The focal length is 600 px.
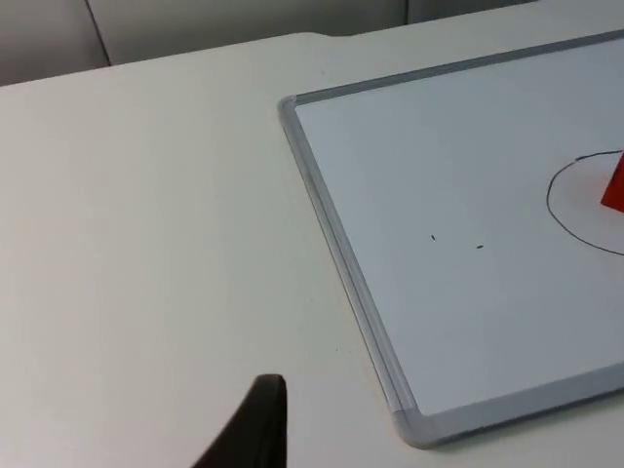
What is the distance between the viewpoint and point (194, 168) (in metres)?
0.59

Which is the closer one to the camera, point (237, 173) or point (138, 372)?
point (138, 372)

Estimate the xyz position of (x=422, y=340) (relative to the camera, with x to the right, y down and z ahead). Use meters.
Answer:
(0.080, 0.071, 0.444)

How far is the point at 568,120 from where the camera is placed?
594 millimetres

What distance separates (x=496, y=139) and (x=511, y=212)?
0.10 meters

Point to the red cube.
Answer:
(616, 190)

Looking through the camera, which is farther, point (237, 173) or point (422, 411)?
point (237, 173)

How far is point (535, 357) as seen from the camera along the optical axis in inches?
16.92

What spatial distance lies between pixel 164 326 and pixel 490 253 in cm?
26.8

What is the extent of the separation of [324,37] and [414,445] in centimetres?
52.0

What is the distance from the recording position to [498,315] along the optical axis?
0.45 meters

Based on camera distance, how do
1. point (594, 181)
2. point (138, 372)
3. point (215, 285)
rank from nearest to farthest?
point (138, 372) → point (215, 285) → point (594, 181)

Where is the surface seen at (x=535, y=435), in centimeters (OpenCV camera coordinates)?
(14.6, 12.6, 39.9)

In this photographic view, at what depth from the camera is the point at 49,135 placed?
0.64 m

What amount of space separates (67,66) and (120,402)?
514 millimetres

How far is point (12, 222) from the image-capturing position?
0.55 meters

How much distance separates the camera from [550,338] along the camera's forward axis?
17.25 inches

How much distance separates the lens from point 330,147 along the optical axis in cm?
59.2
